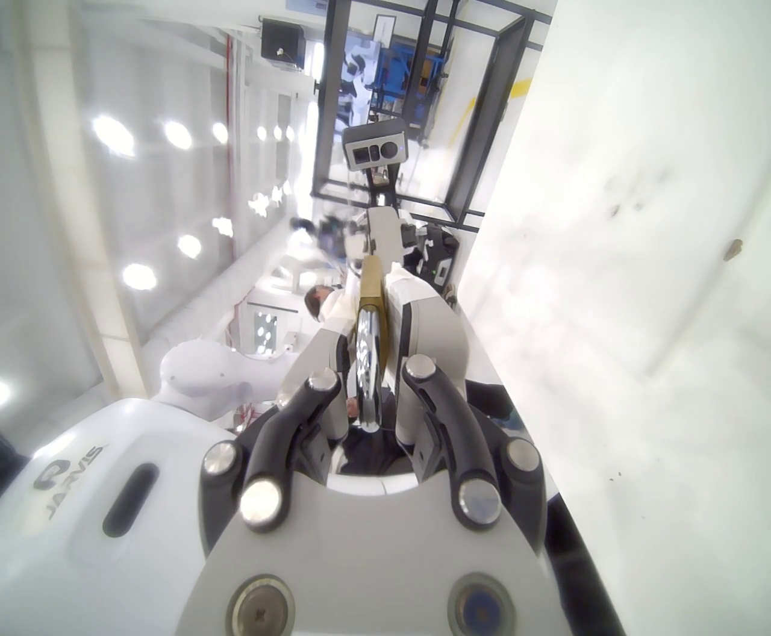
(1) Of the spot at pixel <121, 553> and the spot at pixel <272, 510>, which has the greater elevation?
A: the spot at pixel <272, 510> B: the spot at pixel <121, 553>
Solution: B
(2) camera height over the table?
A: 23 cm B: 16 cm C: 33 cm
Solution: A
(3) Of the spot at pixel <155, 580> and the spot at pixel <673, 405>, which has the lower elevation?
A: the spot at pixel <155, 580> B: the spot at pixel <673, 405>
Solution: B
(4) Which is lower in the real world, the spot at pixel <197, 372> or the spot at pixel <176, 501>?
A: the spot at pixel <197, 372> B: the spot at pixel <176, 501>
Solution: B
